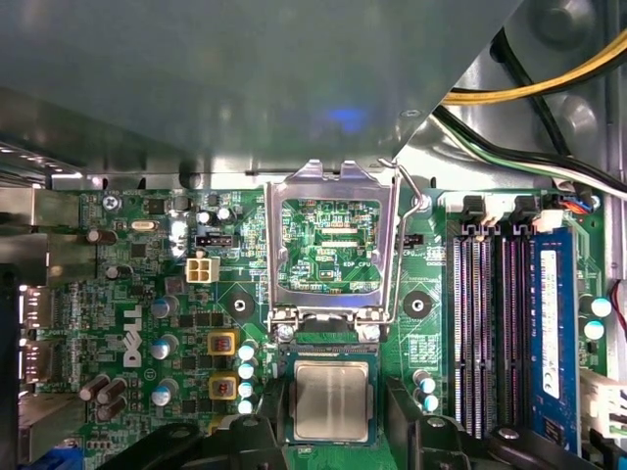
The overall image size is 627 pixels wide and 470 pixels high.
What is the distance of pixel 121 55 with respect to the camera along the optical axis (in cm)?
7.0

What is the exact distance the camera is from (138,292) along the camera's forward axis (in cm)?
16.6

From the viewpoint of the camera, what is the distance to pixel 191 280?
155mm

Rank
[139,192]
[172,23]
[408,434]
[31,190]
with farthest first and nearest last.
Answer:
[139,192] > [31,190] > [408,434] > [172,23]

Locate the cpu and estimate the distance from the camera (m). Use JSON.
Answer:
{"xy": [333, 392], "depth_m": 0.158}

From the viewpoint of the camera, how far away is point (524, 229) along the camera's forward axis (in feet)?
0.49

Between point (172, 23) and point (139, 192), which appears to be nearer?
point (172, 23)

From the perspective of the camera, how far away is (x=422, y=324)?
0.539ft

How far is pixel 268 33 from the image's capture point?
0.208ft

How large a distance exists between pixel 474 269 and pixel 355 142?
0.251ft

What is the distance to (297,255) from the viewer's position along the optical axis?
16.6cm

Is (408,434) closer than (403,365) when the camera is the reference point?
Yes

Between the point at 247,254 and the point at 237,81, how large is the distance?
0.09 meters

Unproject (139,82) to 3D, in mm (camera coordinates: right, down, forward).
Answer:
(-37, -34, 82)

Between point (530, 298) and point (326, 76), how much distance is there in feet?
0.42

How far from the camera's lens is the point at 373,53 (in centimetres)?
7.0

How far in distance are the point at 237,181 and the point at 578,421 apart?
0.16m

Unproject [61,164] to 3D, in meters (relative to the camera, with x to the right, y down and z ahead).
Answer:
(-0.103, -0.031, 0.156)
